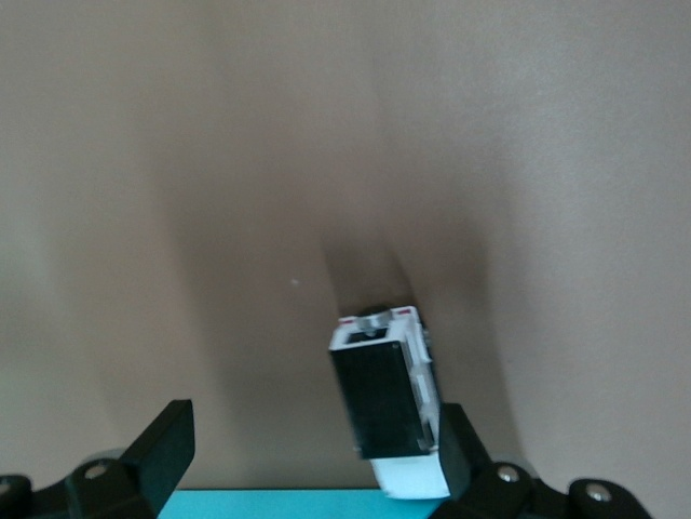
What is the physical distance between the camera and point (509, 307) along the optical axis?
251 mm

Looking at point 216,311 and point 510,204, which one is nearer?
point 510,204

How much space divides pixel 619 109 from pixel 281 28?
19.6 cm

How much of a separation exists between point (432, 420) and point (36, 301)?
35.1 cm

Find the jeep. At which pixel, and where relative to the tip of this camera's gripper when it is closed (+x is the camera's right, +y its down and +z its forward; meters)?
[385,403], offset (0.031, 0.017, 0.062)

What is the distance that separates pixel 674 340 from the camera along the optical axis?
22.9cm

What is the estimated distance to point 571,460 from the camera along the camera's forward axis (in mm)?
259

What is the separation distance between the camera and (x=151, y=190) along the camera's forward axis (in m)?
0.305

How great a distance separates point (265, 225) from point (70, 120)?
0.577 ft

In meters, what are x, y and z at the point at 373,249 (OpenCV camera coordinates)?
(0.016, -0.008, 0.267)

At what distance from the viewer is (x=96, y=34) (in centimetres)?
29.1

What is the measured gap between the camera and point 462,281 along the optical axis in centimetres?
25.5

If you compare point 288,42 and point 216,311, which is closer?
point 288,42

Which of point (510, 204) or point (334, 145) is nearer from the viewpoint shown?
point (510, 204)

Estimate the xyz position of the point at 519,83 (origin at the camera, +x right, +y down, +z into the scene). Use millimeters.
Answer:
(93, -96, 224)

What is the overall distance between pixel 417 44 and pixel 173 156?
180 mm

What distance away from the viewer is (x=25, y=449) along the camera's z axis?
0.411 m

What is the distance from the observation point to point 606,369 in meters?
0.242
